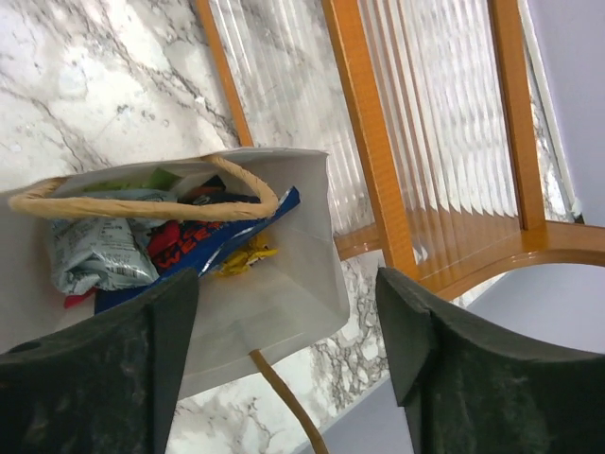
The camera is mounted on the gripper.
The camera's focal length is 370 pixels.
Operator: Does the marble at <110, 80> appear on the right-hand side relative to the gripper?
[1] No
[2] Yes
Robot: 1
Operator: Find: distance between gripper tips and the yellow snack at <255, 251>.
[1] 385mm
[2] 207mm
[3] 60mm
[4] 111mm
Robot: 4
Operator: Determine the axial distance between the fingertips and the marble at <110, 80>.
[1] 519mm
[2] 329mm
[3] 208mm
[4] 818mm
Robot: 3
